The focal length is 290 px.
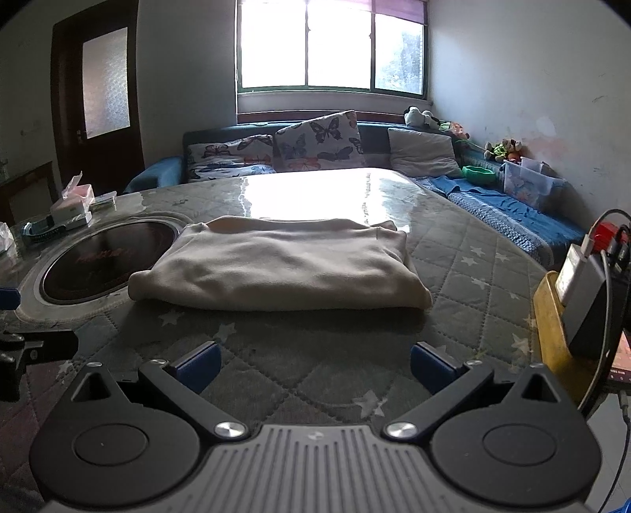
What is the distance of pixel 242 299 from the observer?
24.4cm

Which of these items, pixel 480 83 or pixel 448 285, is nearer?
pixel 448 285

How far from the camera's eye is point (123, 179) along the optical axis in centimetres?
205.7

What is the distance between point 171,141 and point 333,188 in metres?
1.95

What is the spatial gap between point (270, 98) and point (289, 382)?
2869mm

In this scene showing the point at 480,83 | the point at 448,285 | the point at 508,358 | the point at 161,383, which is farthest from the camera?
the point at 480,83

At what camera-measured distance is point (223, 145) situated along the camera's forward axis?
1831mm

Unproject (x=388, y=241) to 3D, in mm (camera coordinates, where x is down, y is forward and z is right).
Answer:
(-35, 310, 79)

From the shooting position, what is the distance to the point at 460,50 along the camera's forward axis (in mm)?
1986

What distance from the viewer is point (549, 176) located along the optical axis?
4.684 feet

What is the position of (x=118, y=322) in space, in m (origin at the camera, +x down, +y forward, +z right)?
(0.047, 0.230, -0.188)

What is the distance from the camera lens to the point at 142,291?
0.24 m

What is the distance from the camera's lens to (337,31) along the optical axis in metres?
2.26

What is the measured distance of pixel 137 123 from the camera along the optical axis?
1758mm

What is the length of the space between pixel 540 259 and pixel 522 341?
50.99 inches

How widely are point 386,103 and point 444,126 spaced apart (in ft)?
2.39

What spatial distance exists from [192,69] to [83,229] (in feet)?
6.41

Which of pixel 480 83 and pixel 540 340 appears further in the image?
pixel 480 83

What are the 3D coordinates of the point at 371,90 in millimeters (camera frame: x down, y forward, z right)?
(-1971, 2658, 601)

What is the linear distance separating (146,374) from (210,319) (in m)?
0.17

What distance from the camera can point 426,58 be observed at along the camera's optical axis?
2.51m

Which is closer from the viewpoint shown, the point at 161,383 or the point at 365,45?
the point at 161,383

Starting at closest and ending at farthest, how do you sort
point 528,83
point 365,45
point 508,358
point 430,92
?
point 508,358 → point 528,83 → point 365,45 → point 430,92
